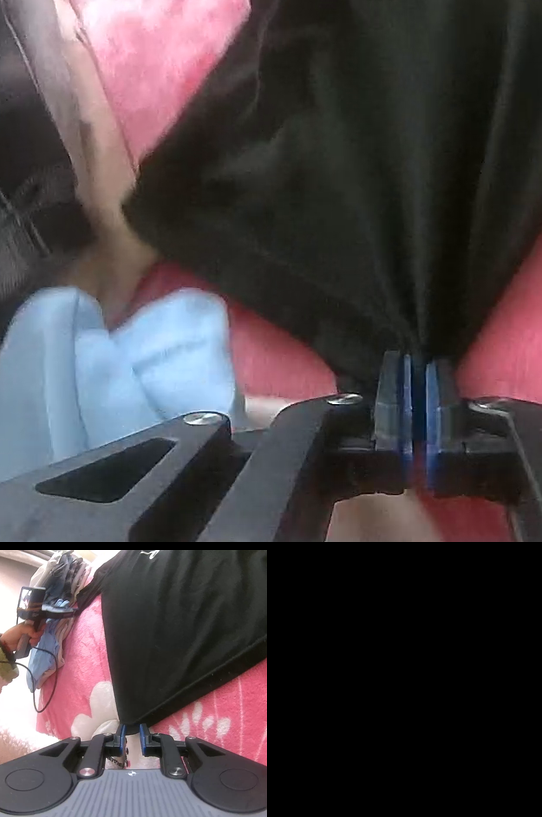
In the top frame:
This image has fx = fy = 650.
Prompt: Seen from the camera, which is farther off, pixel column 311, row 307 or pixel column 170, row 265? Answer in JSON.
Response: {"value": "pixel column 170, row 265"}

Prompt: Camera-to-pixel column 232, row 149 range? Measure in centimeters. Answer in JSON.
Response: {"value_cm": 21.2}

Prompt: If I'm looking through this camera, how far away is pixel column 461, row 378? Measure in centimeters. Answer in JSON.
Response: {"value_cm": 14.6}

Prompt: Let me know the depth of pixel column 381, row 449. Measure in centimeters. Answer in JSON.
Response: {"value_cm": 9.6}

